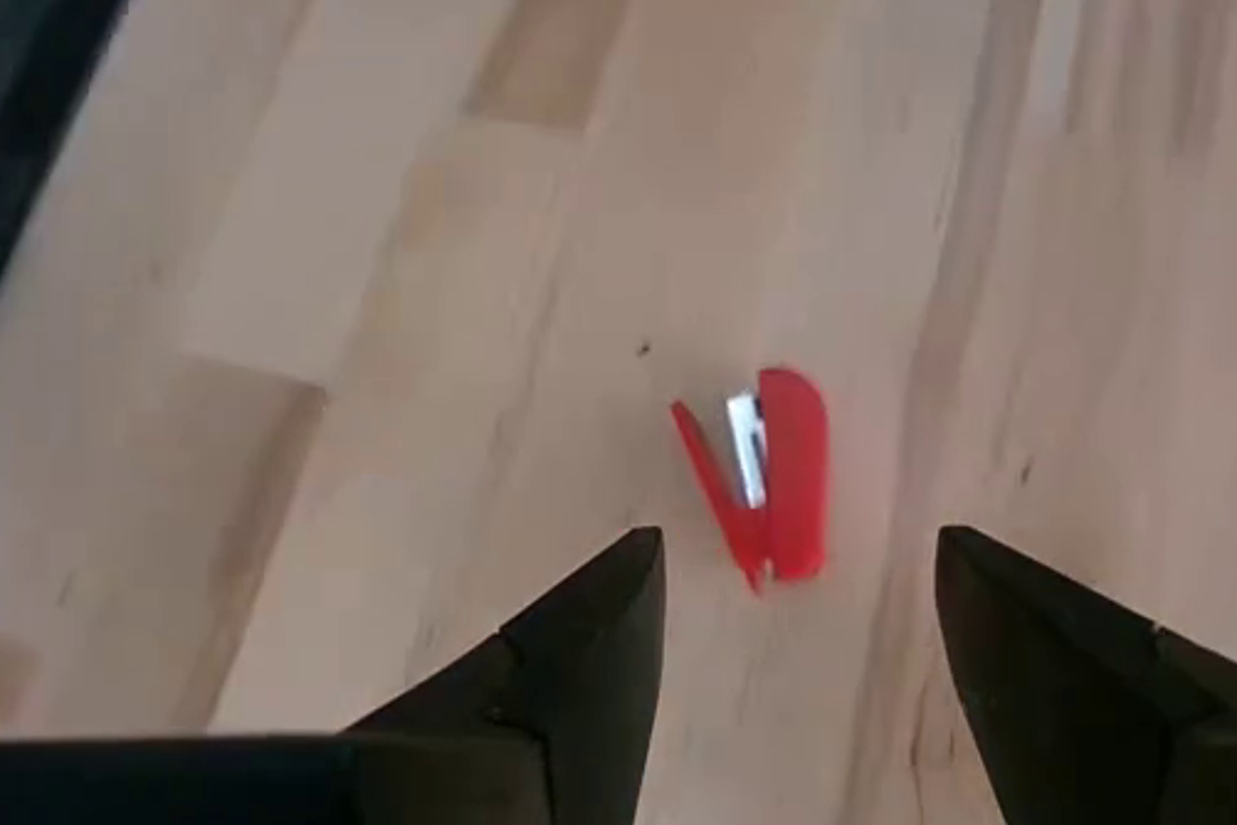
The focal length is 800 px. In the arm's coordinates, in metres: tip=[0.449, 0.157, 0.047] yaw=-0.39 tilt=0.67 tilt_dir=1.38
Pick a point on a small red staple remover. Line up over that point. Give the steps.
Small red staple remover: pixel (774, 527)
Where the gripper would land: (823, 587)
Gap right in the image ~ -0.008 m
Gap up in the image ~ 0.010 m
Image right, in the arm's axes = (cos(yaw), sin(yaw)) = (cos(-0.39), sin(-0.39)) = (0.925, -0.380)
Image up, in the arm's axes = (-sin(yaw), cos(yaw)) = (0.380, 0.925)
Move = gap right * image right + gap up * image up = -0.008 * (0.925, -0.380) + 0.010 * (0.380, 0.925) = (-0.004, 0.012) m
Goal = tip + move = (0.449, 0.157) + (-0.004, 0.012) = (0.445, 0.169) m
Length of the move = sqrt((-0.004)**2 + 0.012**2) = 0.013 m
Lined up already (within 0.02 m)? 0.013 < 0.02, so yes
